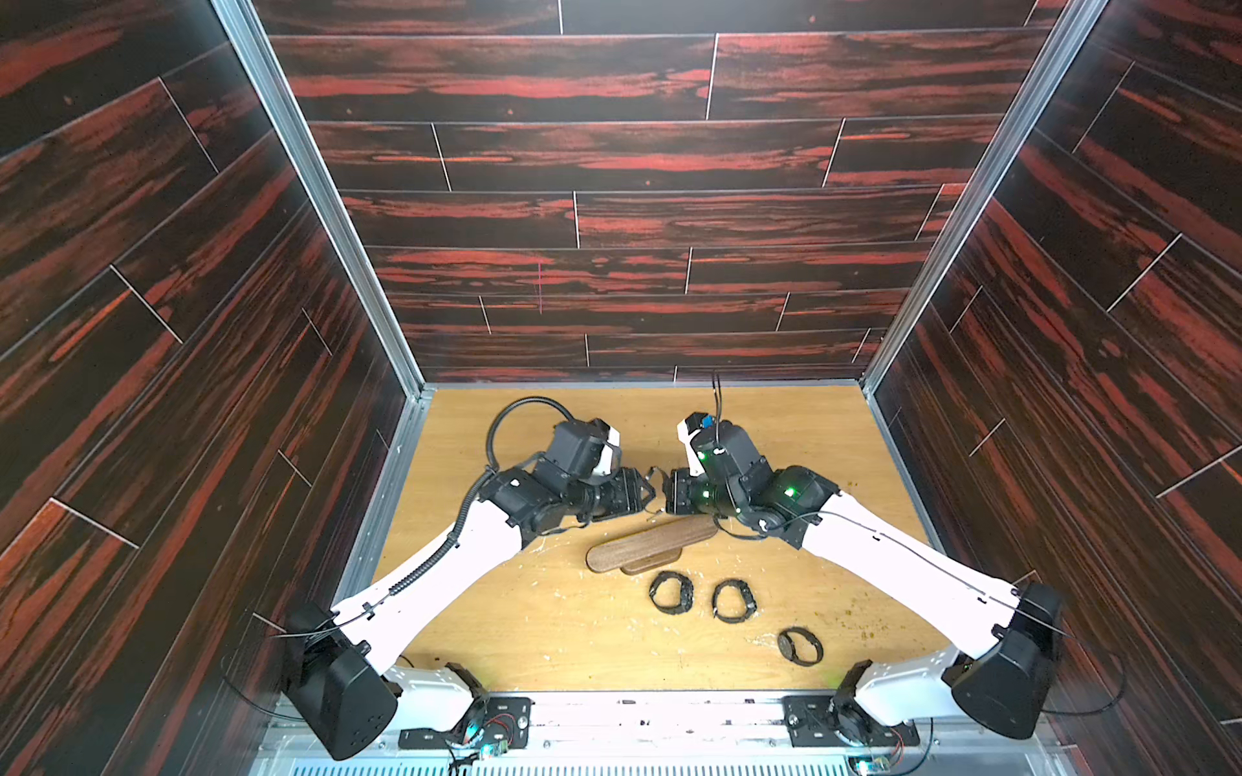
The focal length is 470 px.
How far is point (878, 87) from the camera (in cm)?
74.0
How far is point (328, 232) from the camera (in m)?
0.90
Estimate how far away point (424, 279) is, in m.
1.01
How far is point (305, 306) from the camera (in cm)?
84.1
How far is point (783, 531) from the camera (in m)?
0.52
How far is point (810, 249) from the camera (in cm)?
95.1
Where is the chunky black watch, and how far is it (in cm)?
(686, 599), 84.0 cm
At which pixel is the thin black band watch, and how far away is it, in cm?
(786, 646), 80.8 cm
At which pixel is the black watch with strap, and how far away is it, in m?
(751, 606), 0.838 m
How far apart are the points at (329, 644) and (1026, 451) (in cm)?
101.1
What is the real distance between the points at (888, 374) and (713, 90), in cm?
80.2
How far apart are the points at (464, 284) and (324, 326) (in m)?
0.28
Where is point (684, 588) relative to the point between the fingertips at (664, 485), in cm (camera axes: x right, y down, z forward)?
4.2, 19.3, 8.0
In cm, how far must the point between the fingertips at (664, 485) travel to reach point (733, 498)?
21.4
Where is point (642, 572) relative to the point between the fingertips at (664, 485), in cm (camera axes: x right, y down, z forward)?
-3.0, 18.2, 13.5
